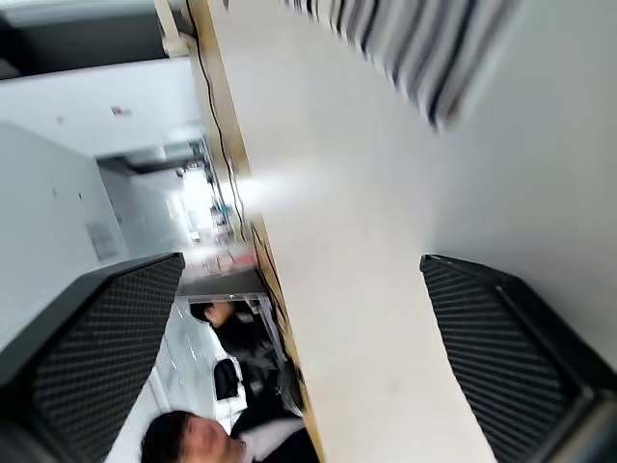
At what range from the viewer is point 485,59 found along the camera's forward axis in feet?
0.22

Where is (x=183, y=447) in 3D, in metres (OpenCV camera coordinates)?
(-0.358, 0.567, 0.830)

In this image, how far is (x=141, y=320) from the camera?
2.88 inches

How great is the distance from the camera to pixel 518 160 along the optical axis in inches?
2.58

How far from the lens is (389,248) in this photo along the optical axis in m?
0.13

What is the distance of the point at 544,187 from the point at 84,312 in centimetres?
9.6

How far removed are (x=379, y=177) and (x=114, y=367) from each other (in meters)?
0.11

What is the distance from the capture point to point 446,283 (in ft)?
0.26

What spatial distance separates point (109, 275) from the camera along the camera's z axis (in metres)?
0.07

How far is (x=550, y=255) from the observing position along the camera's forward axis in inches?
2.57

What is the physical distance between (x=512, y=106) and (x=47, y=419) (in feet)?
0.35

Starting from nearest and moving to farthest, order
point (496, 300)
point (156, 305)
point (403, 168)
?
point (496, 300) → point (156, 305) → point (403, 168)

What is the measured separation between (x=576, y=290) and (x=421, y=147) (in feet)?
0.18

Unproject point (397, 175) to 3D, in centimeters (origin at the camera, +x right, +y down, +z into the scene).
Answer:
(3.3, -2.7, 10.9)

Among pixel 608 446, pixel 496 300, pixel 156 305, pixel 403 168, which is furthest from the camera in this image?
pixel 403 168

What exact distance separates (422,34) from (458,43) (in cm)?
1.4

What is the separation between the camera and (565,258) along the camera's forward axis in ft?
0.21

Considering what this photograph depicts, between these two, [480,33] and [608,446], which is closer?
[608,446]

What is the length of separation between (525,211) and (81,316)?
0.10 meters

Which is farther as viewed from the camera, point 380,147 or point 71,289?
point 380,147

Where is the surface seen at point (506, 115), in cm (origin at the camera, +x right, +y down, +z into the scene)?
(4.4, -3.0, 6.6)

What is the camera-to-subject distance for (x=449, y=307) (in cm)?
7.8
